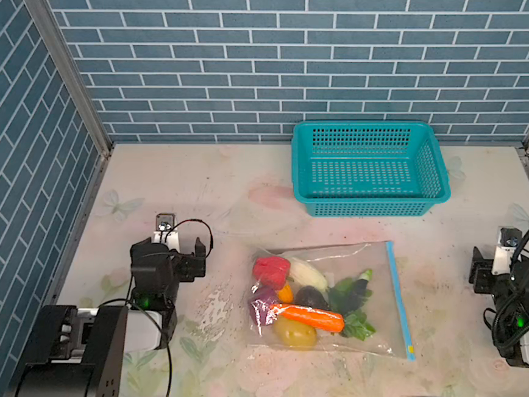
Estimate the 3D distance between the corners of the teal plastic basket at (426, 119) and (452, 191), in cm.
22.0
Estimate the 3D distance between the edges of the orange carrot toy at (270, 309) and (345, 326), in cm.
14.5
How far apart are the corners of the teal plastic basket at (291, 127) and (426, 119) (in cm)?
34.3
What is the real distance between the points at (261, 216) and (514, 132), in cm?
74.1
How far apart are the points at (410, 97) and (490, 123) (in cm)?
25.9
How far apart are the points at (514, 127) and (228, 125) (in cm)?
78.4
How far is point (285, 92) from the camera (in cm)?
114.3
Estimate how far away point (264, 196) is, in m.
1.131
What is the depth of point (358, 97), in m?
1.146
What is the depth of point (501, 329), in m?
0.744
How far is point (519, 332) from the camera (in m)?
0.677
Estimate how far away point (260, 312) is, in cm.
82.9
